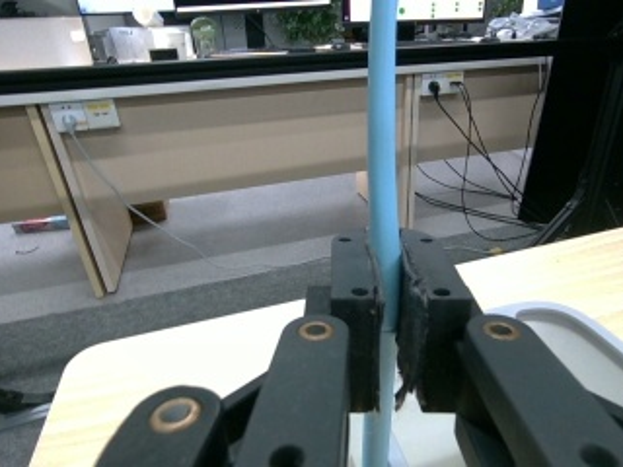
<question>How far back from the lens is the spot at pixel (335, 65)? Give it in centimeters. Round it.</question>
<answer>Close to 94 centimeters.</answer>
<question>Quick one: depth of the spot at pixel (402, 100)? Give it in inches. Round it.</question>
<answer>I'd estimate 60 inches.</answer>
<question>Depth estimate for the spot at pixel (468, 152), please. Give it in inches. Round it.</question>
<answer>I'd estimate 66 inches.</answer>
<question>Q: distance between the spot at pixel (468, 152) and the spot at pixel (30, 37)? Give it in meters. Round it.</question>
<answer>Roughly 1.52 meters.</answer>
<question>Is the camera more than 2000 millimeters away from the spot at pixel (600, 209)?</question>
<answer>nope</answer>
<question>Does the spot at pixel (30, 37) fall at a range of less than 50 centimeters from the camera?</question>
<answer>nope</answer>
